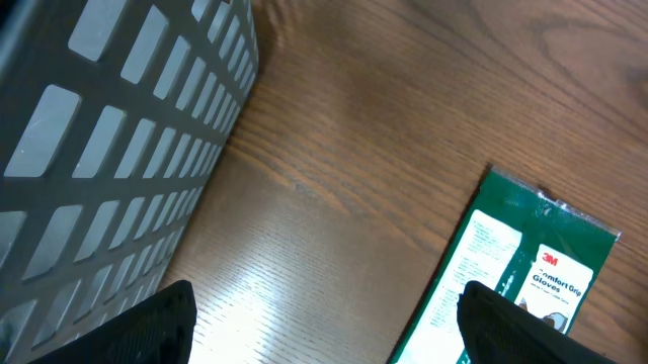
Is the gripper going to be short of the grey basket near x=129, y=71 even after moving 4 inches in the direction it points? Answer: Nope.
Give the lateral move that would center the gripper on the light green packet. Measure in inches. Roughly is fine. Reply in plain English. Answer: Looks like 8 inches to the right.
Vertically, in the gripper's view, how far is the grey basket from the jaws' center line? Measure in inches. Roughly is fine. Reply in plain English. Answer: Looks like 2 inches up.
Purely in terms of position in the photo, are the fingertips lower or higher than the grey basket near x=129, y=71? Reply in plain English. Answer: In the photo, the fingertips appear lower than the grey basket near x=129, y=71.
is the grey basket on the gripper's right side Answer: Nope.
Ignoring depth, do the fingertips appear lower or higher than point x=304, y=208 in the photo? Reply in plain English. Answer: In the photo, the fingertips appear lower than point x=304, y=208.
